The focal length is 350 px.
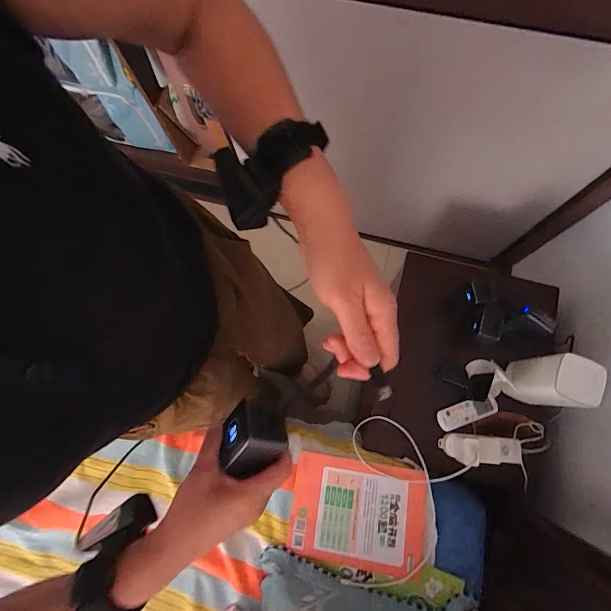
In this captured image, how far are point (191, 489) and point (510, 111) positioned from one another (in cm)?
89.8

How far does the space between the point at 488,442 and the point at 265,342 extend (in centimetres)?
55.5

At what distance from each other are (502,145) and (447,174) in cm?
16.5

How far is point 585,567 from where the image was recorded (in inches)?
20.35

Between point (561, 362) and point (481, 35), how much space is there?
24.16 inches

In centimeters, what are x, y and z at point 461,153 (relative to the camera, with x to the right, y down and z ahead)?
(40.4, -39.3, 88.7)

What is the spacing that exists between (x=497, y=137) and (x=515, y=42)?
0.247 metres

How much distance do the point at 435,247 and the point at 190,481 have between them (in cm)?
124.8

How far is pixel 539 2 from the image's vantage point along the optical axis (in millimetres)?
556

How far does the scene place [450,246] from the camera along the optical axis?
1322 millimetres

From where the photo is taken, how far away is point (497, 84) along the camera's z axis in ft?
2.227

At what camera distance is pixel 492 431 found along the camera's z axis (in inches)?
31.53

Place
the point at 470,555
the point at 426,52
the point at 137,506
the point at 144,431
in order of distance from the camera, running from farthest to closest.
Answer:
the point at 470,555
the point at 426,52
the point at 144,431
the point at 137,506

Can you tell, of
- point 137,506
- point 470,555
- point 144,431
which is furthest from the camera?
point 470,555

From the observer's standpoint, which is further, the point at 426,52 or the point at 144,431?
the point at 426,52

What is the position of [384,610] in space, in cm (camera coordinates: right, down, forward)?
(15.6, 60.4, 69.0)

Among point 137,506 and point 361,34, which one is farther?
point 361,34

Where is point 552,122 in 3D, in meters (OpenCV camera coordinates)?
(0.531, -0.394, 0.732)

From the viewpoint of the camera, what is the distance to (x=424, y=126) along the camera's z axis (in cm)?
83.6

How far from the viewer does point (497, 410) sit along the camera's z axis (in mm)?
810

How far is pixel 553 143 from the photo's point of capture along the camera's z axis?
0.783m

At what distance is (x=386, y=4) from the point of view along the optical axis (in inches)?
23.26
